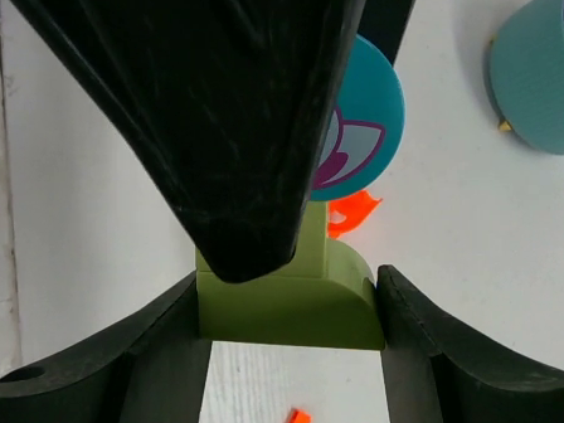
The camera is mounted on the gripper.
> what depth is pixel x=32, y=64 at
Somewhere near 302 millimeters.
> Checking: how far is pixel x=434, y=74 from my camera right now?
Its depth is about 429 millimeters.
> I'm checking: pixel x=529, y=241 further than 300 millimeters from the camera?
yes
> I need the actual distance from pixel x=497, y=370 to the lime green brick at x=288, y=301, not the on-screen one.
Roughly 60 millimeters.
> camera to pixel x=346, y=178 distance pls
That's 144 millimeters.
> Work out how far the lime green brick at x=288, y=301 is from the camera's viewpoint.
I'd estimate 122 millimeters.
